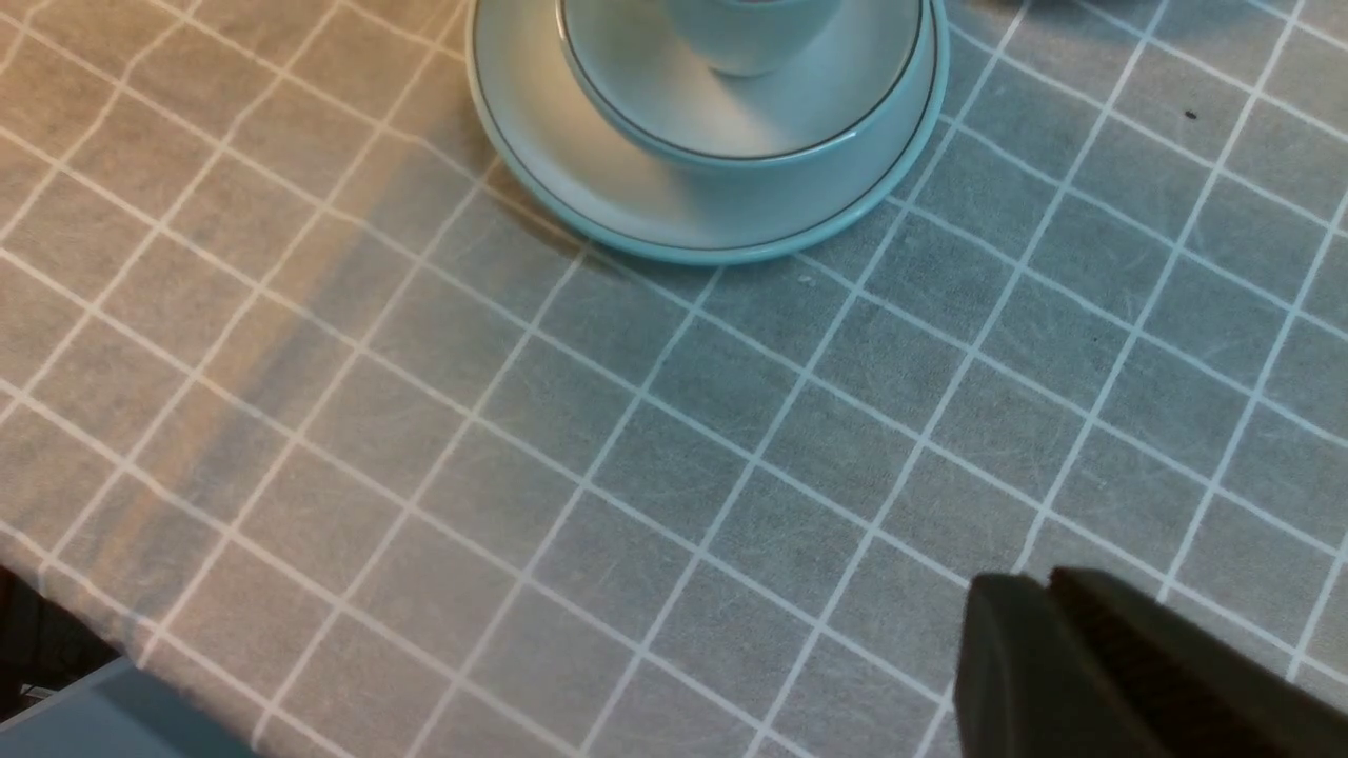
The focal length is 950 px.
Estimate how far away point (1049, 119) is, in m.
0.381
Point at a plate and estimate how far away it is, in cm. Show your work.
Position in the image: (718, 119)
Edge pixels: (579, 83), (897, 83)
Size in the image = 897 - 579 = 318 px
True size ≈ 10.9 cm
Distance = focal length * true size / size in the image = 950 * 10.9 / 318 = 32.6 cm
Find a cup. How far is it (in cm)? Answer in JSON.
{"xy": [746, 35], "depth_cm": 30.8}
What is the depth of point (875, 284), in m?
0.362
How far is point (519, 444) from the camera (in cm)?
34.5
